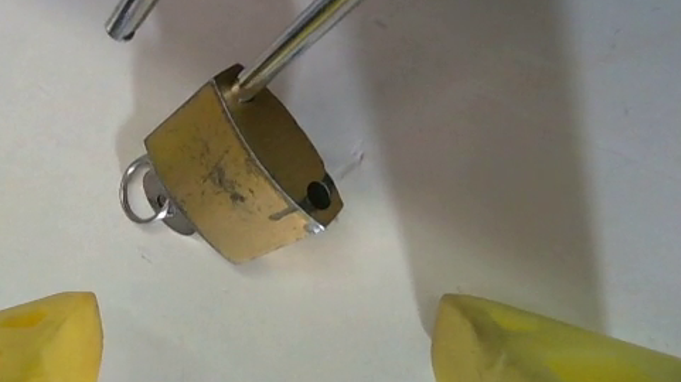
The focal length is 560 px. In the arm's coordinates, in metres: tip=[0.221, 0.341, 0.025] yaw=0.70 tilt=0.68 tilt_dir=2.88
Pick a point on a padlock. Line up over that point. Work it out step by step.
Padlock: at (238, 187)
Going straight down, the gripper lands at: (300, 304)
Gap right in the picture ≈ -0.003 m
Gap up in the picture ≈ 0.023 m
Picture right, in the arm's axes = (cos(yaw), sin(yaw)) = (cos(0.70), sin(0.70)) = (0.765, 0.644)
Picture up, in the arm's axes = (-sin(yaw), cos(yaw)) = (-0.644, 0.765)
Move = gap right × picture right + gap up × picture up = -0.003 × (0.765, 0.644) + 0.023 × (-0.644, 0.765) = (-0.017, 0.016) m
New position = tip + move = (0.221, 0.341) + (-0.017, 0.016) = (0.204, 0.357) m
Length of the move = √((-0.017)² + 0.016²) = 0.023 m
Already lined up (within 0.02 m)? 0.023 ≥ 0.02, so no
